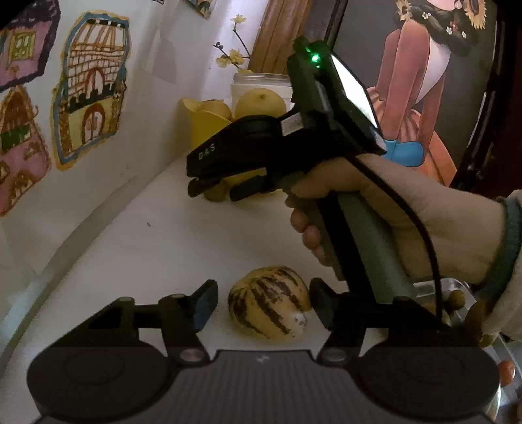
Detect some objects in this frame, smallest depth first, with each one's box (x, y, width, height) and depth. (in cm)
1. striped yellow melon: [228, 266, 83, 74], 12.5 cm
2. small brown fruit: [447, 290, 19, 21], 21.6 cm
3. yellow round fruit: [235, 88, 51, 31], 21.8 cm
4. clear plastic container: [231, 73, 62, 39], 26.4 cm
5. yellow round fruit: [198, 99, 34, 22], 26.7 cm
6. small brown fruit: [204, 181, 26, 21], 28.2 cm
7. yellow flower: [216, 55, 16, 13], 29.0 cm
8. yellow flower: [229, 49, 16, 16], 29.4 cm

